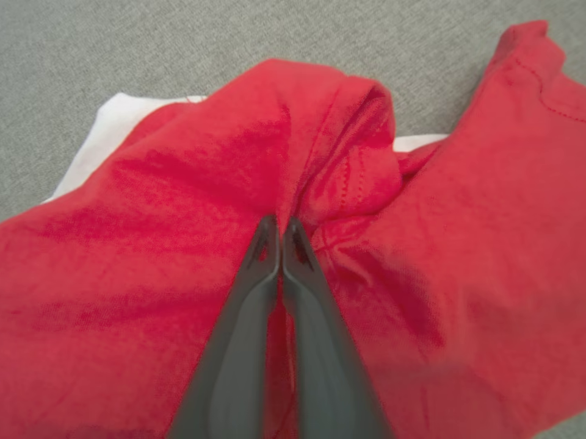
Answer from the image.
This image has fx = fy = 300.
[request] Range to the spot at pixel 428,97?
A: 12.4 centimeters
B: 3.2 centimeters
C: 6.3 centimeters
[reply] A
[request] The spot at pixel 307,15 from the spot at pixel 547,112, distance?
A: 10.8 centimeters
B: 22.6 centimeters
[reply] A
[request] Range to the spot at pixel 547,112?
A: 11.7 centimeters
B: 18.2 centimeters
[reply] A
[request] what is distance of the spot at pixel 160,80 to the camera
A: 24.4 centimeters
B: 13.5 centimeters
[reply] B
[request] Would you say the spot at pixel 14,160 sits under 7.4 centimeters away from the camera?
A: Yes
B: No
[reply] B
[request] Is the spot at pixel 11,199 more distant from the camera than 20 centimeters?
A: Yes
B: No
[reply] B
